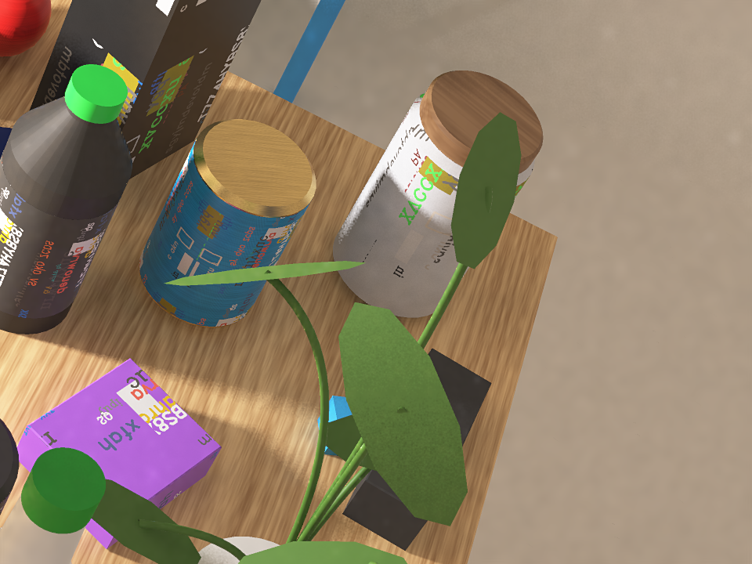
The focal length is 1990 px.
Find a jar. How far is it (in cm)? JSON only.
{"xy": [424, 192], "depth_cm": 117.5}
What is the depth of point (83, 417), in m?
1.07
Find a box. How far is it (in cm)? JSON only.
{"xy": [126, 437], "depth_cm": 107.2}
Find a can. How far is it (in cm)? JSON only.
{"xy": [226, 219], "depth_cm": 111.4}
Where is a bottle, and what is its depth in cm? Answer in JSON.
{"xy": [59, 197], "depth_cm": 104.6}
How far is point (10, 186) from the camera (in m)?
1.06
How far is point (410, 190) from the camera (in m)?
1.18
